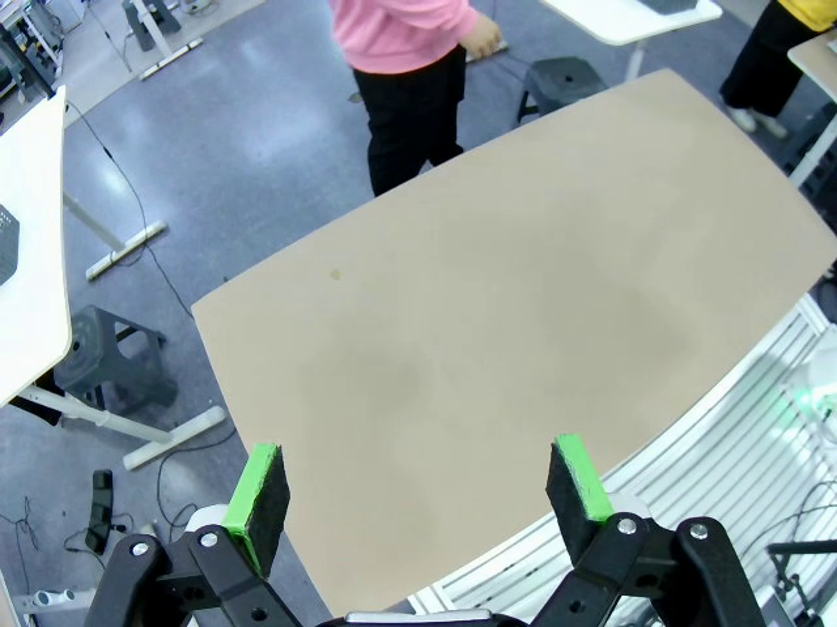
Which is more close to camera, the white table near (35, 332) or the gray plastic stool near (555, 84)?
That would be the white table.
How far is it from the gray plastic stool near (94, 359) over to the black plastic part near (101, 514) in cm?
About 69.0cm, straight-line.
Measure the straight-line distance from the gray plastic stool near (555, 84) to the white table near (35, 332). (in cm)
Estimated: 177.9cm.
